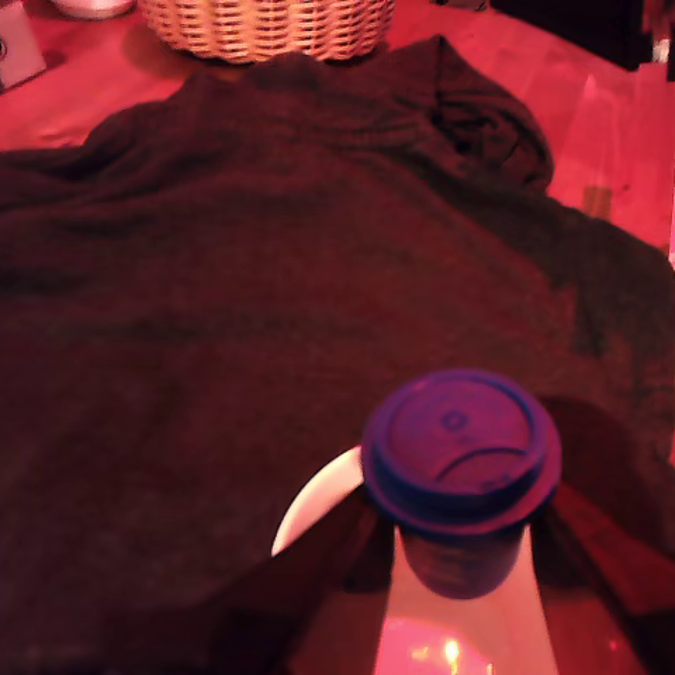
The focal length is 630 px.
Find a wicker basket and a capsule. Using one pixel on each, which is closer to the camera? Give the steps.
Wicker basket: pixel (266, 26), depth ≈ 50.2 cm
Capsule: pixel (461, 452), depth ≈ 10.7 cm
Compare the depths: 10.7 < 50.2
Closer: capsule
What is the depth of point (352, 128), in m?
0.385
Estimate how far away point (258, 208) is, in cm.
35.3
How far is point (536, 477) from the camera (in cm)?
10.6
